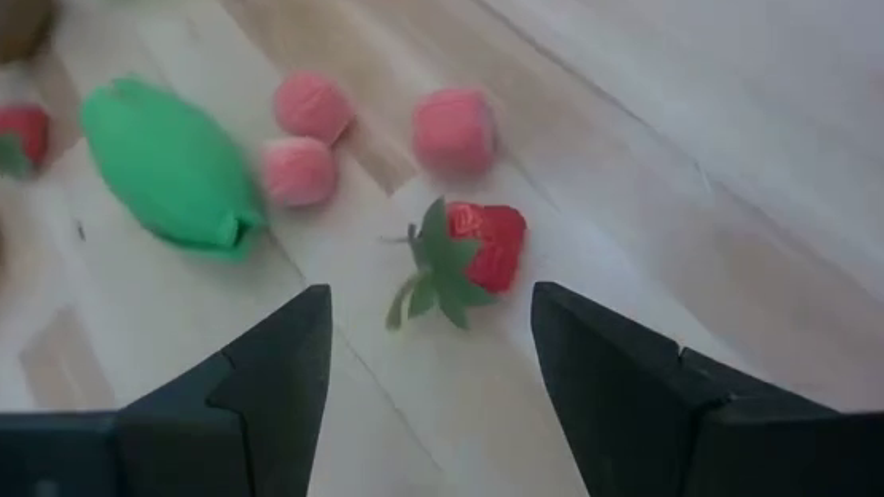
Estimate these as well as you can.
Prompt: If a card slides sideways across the lens and the green vegetable near (168, 163) is still visible after the toy strawberry near (470, 249) is hidden, which side did the card come from, left or right?
Response: Right.

Prompt: Should the camera swing right or left to bring the green vegetable near (168, 163) toward the centre of the view?
Response: Left.

